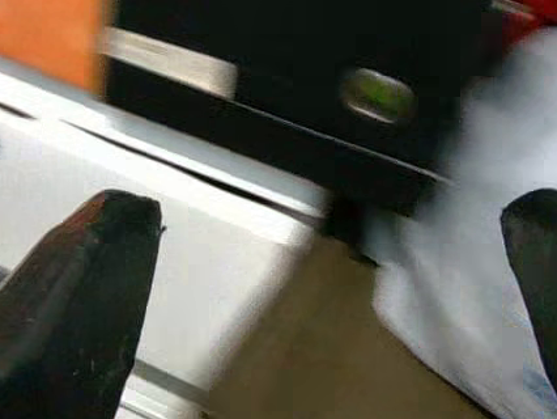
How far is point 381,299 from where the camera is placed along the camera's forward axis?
298 mm

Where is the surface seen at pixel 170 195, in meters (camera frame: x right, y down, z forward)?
(-0.063, -0.008, 0.311)

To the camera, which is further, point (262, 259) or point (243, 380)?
point (262, 259)

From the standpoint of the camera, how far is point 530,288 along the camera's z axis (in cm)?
9.3

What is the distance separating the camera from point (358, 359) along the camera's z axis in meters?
0.28

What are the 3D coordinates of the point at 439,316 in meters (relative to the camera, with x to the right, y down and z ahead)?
(0.078, 0.052, 0.259)

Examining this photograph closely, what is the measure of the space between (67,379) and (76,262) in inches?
0.55

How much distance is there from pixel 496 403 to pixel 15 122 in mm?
308

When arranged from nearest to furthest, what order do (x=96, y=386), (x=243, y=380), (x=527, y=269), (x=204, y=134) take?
(x=96, y=386)
(x=527, y=269)
(x=243, y=380)
(x=204, y=134)

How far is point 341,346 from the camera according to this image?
0.28 m

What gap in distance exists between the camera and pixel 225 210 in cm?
30.7

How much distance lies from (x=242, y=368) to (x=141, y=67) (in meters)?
0.17

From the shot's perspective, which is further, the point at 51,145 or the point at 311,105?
the point at 51,145

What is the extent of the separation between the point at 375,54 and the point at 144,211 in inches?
7.28

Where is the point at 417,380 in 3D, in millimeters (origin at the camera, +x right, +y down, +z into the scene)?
(73, 89, 280)

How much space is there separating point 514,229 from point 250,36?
19.4 cm

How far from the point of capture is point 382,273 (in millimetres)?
303

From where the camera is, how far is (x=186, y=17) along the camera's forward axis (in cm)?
26.7

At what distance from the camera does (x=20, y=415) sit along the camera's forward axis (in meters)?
0.06

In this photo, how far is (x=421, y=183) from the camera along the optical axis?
10.72 inches

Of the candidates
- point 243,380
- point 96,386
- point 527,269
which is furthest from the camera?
point 243,380

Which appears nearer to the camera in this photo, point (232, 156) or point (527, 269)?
point (527, 269)

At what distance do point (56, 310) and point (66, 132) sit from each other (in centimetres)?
28.5
